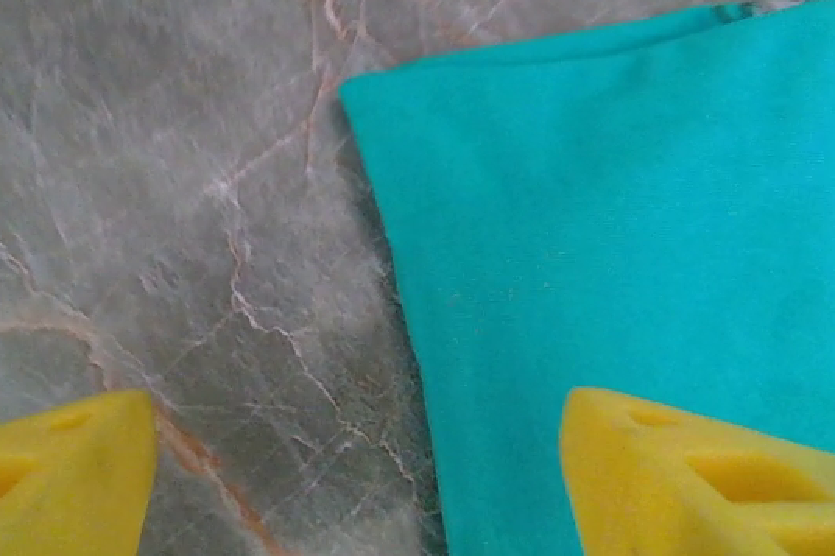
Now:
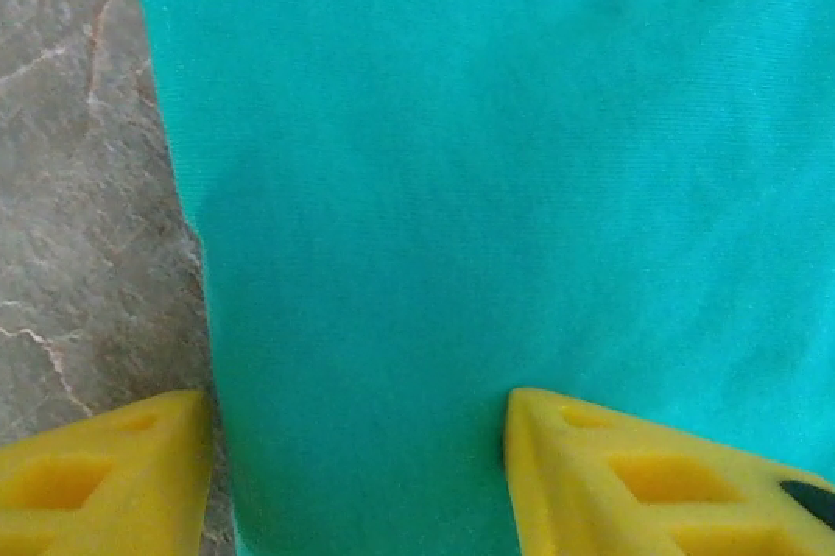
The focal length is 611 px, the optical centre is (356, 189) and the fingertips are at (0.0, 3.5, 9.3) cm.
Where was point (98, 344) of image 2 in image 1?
[323, 335]
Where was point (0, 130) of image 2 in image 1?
[255, 193]
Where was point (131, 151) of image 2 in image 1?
[335, 201]
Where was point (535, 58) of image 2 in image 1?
[595, 115]
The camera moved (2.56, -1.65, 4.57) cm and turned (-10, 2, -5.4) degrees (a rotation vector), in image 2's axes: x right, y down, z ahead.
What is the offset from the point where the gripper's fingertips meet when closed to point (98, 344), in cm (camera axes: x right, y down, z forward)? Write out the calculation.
Same point in image 1: (323, 335)
Lens distortion: small
Corrected for the turn = (323, 335) rotated by (10, -2, 5.4) degrees = (294, 221)
Parallax in x = 294 - 98 = 196 px
Pixels from centre = 294 - 356 = -62 px
Depth = (focal length * move right - pixels from centre * move ahead) / parallax = (611 * 2.56 - (-62) * 4.57) / 196 = (1564.16 - (-283.34)) / 196 = 1847.5 / 196 = 9.4 cm
Right of the camera = (x - centre x) * depth / focal length = (98 - 356) * 9.4 / 611 = -4.0 cm
Down from the camera = (y - centre y) * depth / focal length = (344 - 189) * 9.4 / 611 = 2.4 cm
From the fingertips = (right, down, depth) - fingertips = (-4.0, 2.4, 9.4) - (0.0, 3.5, 9.3) = (-4.0, -1.1, 0.1) cm
Would closing now pinch that exact spot? maybe
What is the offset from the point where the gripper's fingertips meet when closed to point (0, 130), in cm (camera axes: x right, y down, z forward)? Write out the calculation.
Same point in image 1: (255, 193)
Lens distortion: small
Corrected for the turn = (255, 193) rotated by (10, -2, 5.4) degrees = (236, 74)
Parallax in x = 236 - 0 = 236 px
Pixels from centre = 236 - 356 = -120 px
Depth = (focal length * move right - pixels from centre * move ahead) / parallax = (611 * 2.56 - (-120) * 4.57) / 236 = (1564.16 - (-548.4)) / 236 = 2112.56 / 236 = 9.0 cm
Right of the camera = (x - centre x) * depth / focal length = (0 - 356) * 9.0 / 611 = -5.2 cm
Down from the camera = (y - centre y) * depth / focal length = (130 - 189) * 9.0 / 611 = -0.9 cm
From the fingertips = (right, down, depth) - fingertips = (-5.2, -0.9, 9.0) - (0.0, 3.5, 9.3) = (-5.2, -4.4, -0.3) cm
Would closing now pinch that exact spot? no
